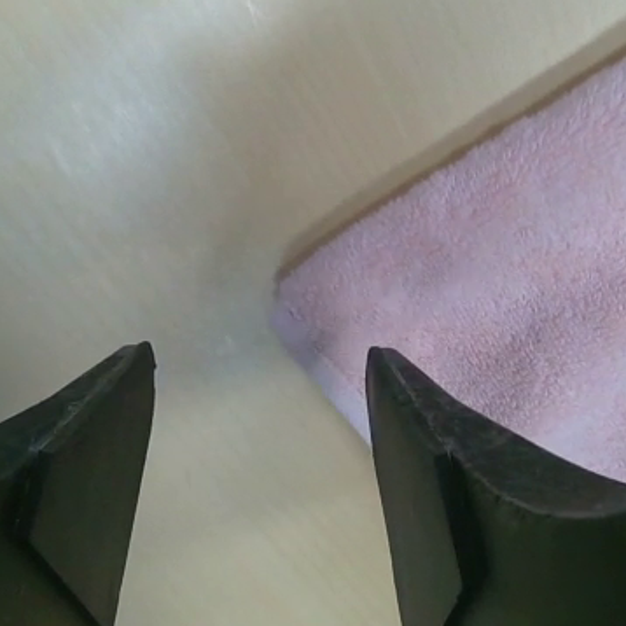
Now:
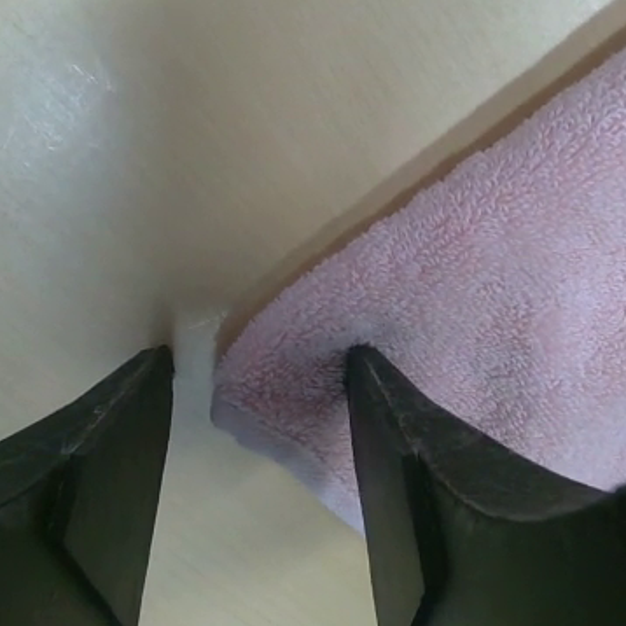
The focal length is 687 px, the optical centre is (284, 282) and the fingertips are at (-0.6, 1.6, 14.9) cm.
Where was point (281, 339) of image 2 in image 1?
[342, 261]
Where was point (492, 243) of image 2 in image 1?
[532, 194]
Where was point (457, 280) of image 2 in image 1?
[501, 223]
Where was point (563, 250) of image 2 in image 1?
[583, 204]
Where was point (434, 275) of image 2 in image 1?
[483, 217]
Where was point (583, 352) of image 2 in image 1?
[583, 287]
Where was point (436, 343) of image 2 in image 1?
[472, 278]
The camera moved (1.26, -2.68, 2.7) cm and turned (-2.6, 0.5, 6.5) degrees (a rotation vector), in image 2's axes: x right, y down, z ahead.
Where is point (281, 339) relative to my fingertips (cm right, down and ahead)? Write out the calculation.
Same point in image 1: (342, 261)
Lens distortion: small
Corrected for the turn = (342, 261) rotated by (2.6, -0.5, -6.5) degrees = (332, 224)
Disparity in y = 224 − 339 = -115 px
Pixels from centre = 224 − 282 = -58 px
Depth = (focal length × move down − pixels from centre × move ahead) / disparity = (687 × (-2.68) − (-58) × 2.7) / (-115) = (-1841.16 − (-156.6)) / (-115) = -1684.56 / (-115) = 14.6 cm
Right of the camera = (x − centre x) × depth / focal length = (281 − 284) × 14.6 / 687 = -0.1 cm
Down from the camera = (y − centre y) × depth / focal length = (339 − 282) × 14.6 / 687 = 1.2 cm
From the fingertips = (right, down, depth) − fingertips = (-0.1, 1.2, 14.6) − (-0.6, 1.6, 14.9) = (0.5, -0.4, -0.3) cm
Between the fingers? yes
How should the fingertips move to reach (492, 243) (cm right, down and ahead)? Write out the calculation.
Same point in image 1: (532, 194)
Lens distortion: small
Corrected for the turn = (532, 194) rotated by (2.6, -0.5, -6.5) degrees = (514, 135)
Disparity in y = 135 − 243 = -108 px
Pixels from centre = 135 − 282 = -147 px
Depth = (focal length × move down − pixels from centre × move ahead) / disparity = (687 × (-2.68) − (-147) × 2.7) / (-108) = (-1841.16 − (-396.9)) / (-108) = -1444.26 / (-108) = 13.4 cm
Right of the camera = (x − centre x) × depth / focal length = (492 − 284) × 13.4 / 687 = 4.1 cm
Down from the camera = (y − centre y) × depth / focal length = (243 − 282) × 13.4 / 687 = -0.8 cm
From the fingertips = (right, down, depth) − fingertips = (4.1, -0.8, 13.4) − (-0.6, 1.6, 14.9) = (4.7, -2.4, -1.5) cm
Between the fingers? no
